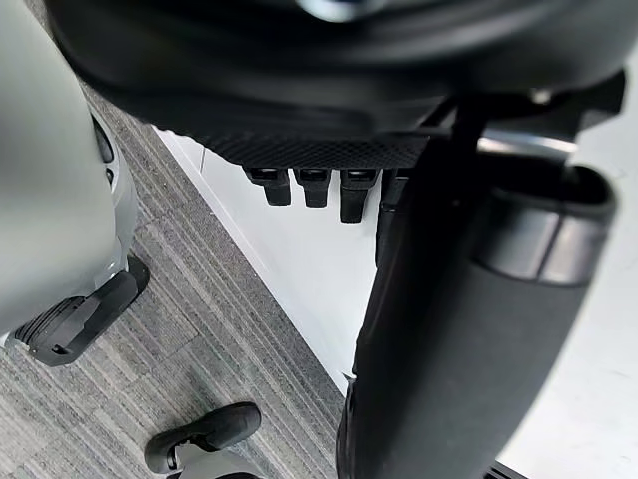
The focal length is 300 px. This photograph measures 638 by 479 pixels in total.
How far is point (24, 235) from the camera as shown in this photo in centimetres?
16.2

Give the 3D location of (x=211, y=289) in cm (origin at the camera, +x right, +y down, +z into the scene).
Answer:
(-20.3, 9.6, 57.7)

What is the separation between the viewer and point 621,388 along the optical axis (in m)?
0.129

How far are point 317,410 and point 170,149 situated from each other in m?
0.598

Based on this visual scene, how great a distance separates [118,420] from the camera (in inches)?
19.94

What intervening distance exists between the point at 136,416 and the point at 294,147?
0.632 metres

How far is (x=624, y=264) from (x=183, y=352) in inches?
23.87

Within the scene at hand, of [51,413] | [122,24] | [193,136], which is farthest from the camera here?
[51,413]

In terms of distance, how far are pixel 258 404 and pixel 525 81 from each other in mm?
665

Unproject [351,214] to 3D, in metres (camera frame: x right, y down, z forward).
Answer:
(0.018, -0.013, 0.159)

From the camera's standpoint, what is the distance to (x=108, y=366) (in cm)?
51.0

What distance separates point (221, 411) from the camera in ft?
1.785

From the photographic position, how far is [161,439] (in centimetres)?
51.1

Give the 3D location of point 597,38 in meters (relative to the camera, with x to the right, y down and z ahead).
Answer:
(0.039, -0.028, 0.040)

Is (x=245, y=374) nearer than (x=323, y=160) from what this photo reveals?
No

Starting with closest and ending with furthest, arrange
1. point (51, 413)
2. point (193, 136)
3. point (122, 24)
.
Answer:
point (122, 24) → point (193, 136) → point (51, 413)

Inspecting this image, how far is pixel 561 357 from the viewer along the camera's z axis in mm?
143

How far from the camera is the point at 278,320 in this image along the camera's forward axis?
61.7 cm

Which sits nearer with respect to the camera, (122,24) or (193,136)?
(122,24)

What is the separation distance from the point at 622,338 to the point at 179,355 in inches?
23.61

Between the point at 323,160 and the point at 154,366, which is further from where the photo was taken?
the point at 154,366

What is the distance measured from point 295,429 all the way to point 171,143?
0.600 m

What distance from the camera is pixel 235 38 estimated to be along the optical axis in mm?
42
